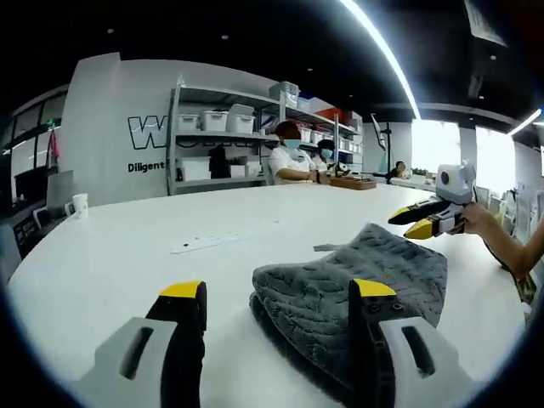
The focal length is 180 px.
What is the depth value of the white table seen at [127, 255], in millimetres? 229 mm from the camera.
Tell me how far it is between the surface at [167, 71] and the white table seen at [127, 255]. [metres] The distance is about 2.90 m.
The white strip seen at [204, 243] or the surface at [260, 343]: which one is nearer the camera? Pretty sure it's the surface at [260, 343].
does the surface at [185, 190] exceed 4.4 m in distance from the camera No.
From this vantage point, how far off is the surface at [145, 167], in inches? It's 77 in away.
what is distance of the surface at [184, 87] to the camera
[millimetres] Somewhere near 1532 mm.
